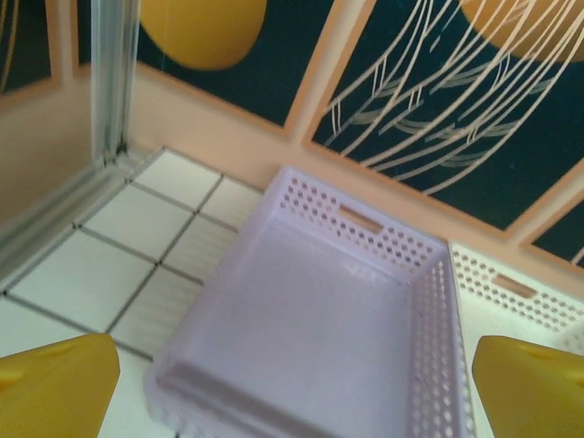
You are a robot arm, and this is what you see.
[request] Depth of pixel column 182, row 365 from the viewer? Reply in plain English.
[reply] Approximately 33.3 cm.
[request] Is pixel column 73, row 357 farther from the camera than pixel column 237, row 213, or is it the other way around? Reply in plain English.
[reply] The more distant is pixel column 237, row 213.
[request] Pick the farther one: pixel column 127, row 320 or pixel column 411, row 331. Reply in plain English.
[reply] Pixel column 411, row 331, I'd say.
